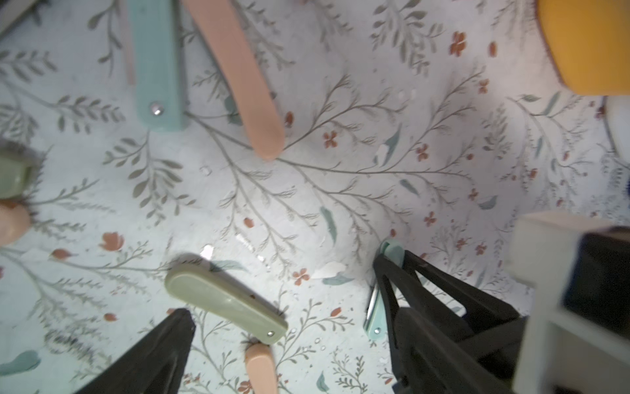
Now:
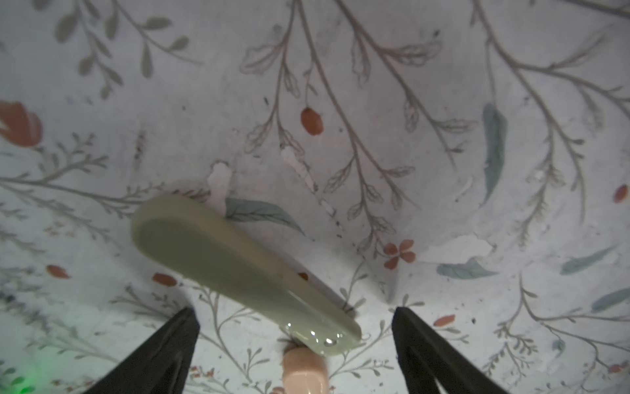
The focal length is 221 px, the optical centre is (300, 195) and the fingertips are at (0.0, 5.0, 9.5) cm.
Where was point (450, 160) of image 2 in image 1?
[312, 229]
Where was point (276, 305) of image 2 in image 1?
[239, 313]
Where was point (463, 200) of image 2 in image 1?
[324, 245]
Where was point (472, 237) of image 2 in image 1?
[334, 262]
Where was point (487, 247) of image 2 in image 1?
[343, 266]
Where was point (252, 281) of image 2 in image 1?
[225, 303]
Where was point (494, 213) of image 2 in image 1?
[340, 249]
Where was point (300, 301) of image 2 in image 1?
[251, 309]
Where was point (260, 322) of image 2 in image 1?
[229, 331]
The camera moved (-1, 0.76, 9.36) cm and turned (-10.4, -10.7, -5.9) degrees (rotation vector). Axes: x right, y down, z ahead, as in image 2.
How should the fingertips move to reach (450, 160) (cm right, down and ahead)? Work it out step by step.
In image 1: (312, 229)
Lens distortion: small
Corrected for the turn = (312, 229) rotated by (10.4, 10.7, 5.9) degrees = (352, 192)
Shift in x = 352 - 450 = -98 px
Pixels from centre = 352 - 300 = 52 px
Depth = (focal length * move right - pixels from centre * move ahead) / shift = (221 * (-1) - 52 * 9.36) / (-98) = (-221 - 486.72) / (-98) = -707.72 / (-98) = 7.2 cm
Right of the camera = (x - centre x) * depth / focal length = (450 - 300) * 7.2 / 221 = 4.9 cm
Down from the camera = (y - centre y) * depth / focal length = (160 - 195) * 7.2 / 221 = -1.1 cm
From the fingertips = (right, down, depth) - fingertips = (4.9, -1.1, 7.2) - (0.0, 5.0, 9.5) = (4.9, -6.1, -2.3) cm
Is that point where the fingertips would close? no
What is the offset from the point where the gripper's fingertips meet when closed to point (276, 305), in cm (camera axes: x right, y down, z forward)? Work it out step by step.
In image 1: (239, 313)
Lens distortion: small, but non-square pixels can throw off triangulation
Estimated depth ≈ 8.4 cm
Right of the camera ≈ -0.9 cm
Down from the camera ≈ 3.9 cm
From the fingertips = (right, down, depth) - fingertips = (-0.9, 3.9, 8.4) - (0.0, 5.0, 9.5) = (-0.9, -1.1, -1.1) cm
Is that point where the fingertips would close? maybe
